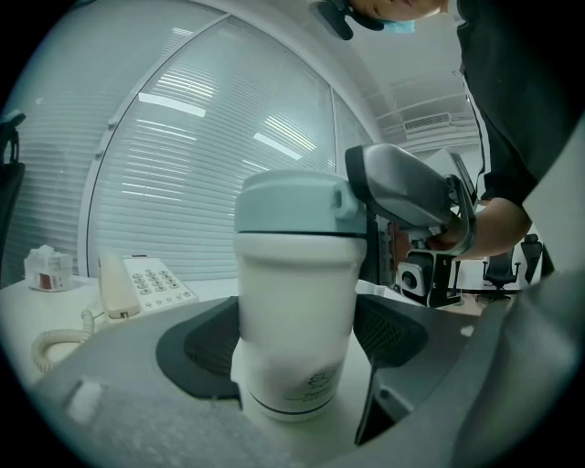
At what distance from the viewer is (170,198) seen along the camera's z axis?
0.321 metres

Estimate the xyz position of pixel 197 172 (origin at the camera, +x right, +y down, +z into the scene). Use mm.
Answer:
(-311, -195, 370)

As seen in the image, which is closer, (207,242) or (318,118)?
(207,242)

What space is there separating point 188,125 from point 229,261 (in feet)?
1.633

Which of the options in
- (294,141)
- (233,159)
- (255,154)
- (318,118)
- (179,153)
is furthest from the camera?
(318,118)

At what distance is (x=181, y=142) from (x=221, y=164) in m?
0.156

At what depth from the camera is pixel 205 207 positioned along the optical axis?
394 mm

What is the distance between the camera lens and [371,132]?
1671mm

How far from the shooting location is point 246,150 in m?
0.475

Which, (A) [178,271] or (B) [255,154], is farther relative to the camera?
(B) [255,154]

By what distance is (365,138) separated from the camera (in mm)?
1451

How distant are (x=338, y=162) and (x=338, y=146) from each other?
0.149m

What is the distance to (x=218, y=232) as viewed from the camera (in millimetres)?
424

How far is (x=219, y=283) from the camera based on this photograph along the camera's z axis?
15.43 inches

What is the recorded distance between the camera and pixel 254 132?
0.490m

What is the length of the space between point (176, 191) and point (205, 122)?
27.4cm

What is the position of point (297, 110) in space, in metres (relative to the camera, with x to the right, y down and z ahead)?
(0.017, -0.718, 0.649)

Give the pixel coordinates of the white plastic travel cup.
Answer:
(297, 264)
